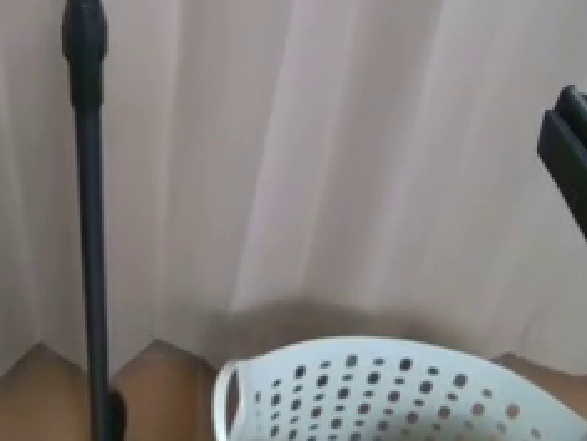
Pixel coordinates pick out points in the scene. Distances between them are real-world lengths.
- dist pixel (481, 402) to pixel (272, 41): 21.3 in
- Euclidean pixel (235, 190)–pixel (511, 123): 14.2 in
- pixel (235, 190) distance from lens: 42.6 in
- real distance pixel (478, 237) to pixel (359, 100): 12.7 in
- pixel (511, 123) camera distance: 41.0 in
